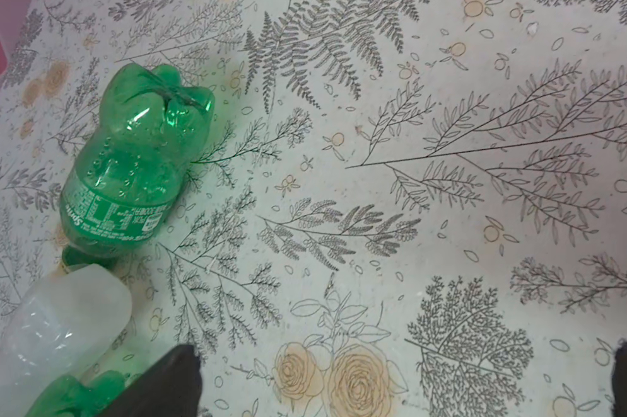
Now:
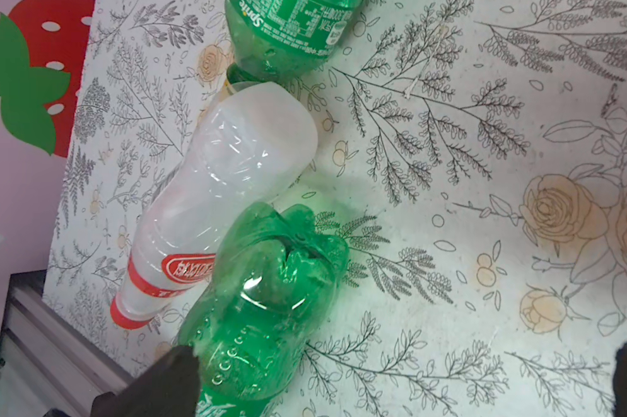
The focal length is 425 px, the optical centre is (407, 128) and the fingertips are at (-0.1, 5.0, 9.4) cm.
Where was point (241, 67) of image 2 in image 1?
[76, 247]
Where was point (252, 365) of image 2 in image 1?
out of view
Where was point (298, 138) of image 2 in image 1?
[105, 316]
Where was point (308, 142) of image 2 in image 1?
[118, 317]
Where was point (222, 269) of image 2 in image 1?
out of view
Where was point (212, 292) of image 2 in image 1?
out of view
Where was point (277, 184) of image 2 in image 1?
[83, 358]
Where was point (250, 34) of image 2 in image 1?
[73, 229]
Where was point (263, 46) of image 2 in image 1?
[86, 237]
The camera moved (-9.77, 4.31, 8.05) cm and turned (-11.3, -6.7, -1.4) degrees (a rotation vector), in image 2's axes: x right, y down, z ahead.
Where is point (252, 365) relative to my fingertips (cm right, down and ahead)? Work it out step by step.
Same point in image 1: out of view, so can't triangulate
Depth ≈ 19.3 cm
Right of the camera ≈ -7.1 cm
Down from the camera ≈ 10.1 cm
Offset = (right, down, depth) − fingertips = (-7.1, 10.1, 19.3) − (-0.1, 5.0, 9.4) = (-7.0, 5.1, 9.9) cm
Is that point where the fingertips would close? no
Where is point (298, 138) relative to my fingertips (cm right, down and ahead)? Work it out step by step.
Same point in image 1: (105, 316)
Lens distortion: small
Without the rotation = (105, 316) rotated by (11.3, 6.7, 1.4) degrees = (186, 208)
Disparity in x = 186 − 298 = -112 px
Pixels from centre = 186 − 407 = -221 px
Depth = (focal length × move right − pixels from centre × move ahead) ÷ disparity = (425 × (-9.77) − (-221) × 8.05) ÷ (-112) = (-4152.25 − (-1779.05)) ÷ (-112) = -2373.2 ÷ (-112) = 21.2 cm
Right of the camera = (x − centre x) × depth ÷ focal length = (298 − 407) × 21.2 ÷ 425 = -5.4 cm
Down from the camera = (y − centre y) × depth ÷ focal length = (138 − 128) × 21.2 ÷ 425 = 0.5 cm
Offset = (right, down, depth) − fingertips = (-5.4, 0.5, 21.2) − (-0.1, 5.0, 9.4) = (-5.3, -4.5, 11.8) cm
Is that point where the fingertips would close? no
